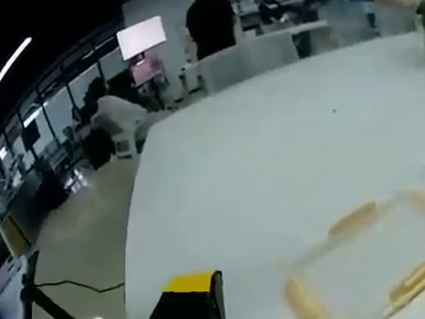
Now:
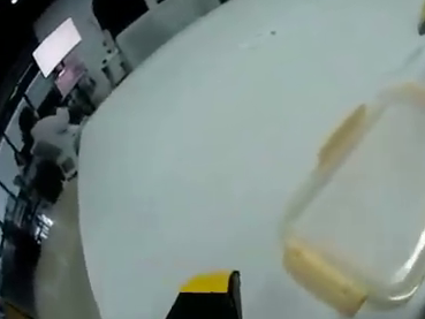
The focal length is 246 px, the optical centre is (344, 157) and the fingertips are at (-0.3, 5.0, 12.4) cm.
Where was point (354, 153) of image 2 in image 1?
[356, 234]
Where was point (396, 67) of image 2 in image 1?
[417, 169]
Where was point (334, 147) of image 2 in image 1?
[341, 227]
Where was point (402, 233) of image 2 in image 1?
[369, 295]
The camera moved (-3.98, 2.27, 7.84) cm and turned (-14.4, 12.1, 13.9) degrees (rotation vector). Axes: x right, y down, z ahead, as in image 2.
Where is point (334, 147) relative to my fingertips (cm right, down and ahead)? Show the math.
Same point in image 1: (341, 227)
Lens distortion: small
Corrected for the turn = (341, 227) rotated by (14.4, -12.1, -13.9) degrees = (299, 169)
Shift in x = 299 − 334 = -35 px
Pixels from centre = 299 − 344 = -45 px
Depth = (focal length × move right − pixels from centre × move ahead) ÷ shift = (246 × (-3.98) − (-45) × 7.84) ÷ (-35) = (-979.08 − (-352.8)) ÷ (-35) = -626.28 ÷ (-35) = 17.9 cm
Right of the camera = (x − centre x) × depth ÷ focal length = (334 − 344) × 17.9 ÷ 246 = -0.7 cm
Down from the camera = (y − centre y) × depth ÷ focal length = (147 − 157) × 17.9 ÷ 246 = -0.7 cm
Offset = (right, down, depth) − fingertips = (-0.7, -0.7, 17.9) − (-0.3, 5.0, 12.4) = (-0.4, -5.7, 5.5) cm
If I closed now, would that point be between the fingertips? no
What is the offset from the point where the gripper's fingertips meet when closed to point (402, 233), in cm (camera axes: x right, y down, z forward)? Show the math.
Same point in image 1: (369, 295)
Lens distortion: too large to triangulate
Depth by eye ≈ 15.9 cm
Right of the camera ≈ 3.9 cm
Down from the camera ≈ 5.2 cm
Offset = (right, down, depth) − fingertips = (3.9, 5.2, 15.9) − (-0.3, 5.0, 12.4) = (4.2, 0.2, 3.5) cm
If I closed now, would that point be between the fingertips? no
